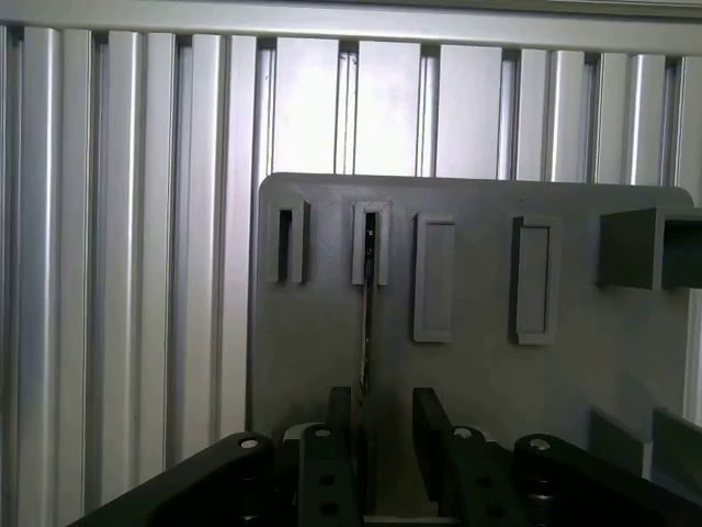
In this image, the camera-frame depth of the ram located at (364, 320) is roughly 20.2cm.
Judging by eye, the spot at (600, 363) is 20.5cm from the camera.
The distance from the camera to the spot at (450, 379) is 20.4cm.
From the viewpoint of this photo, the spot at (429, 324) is 19.6cm away.
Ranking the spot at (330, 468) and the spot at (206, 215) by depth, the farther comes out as the spot at (206, 215).
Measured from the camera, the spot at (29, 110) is 20.7cm away.
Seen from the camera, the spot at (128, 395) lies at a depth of 21.0cm.
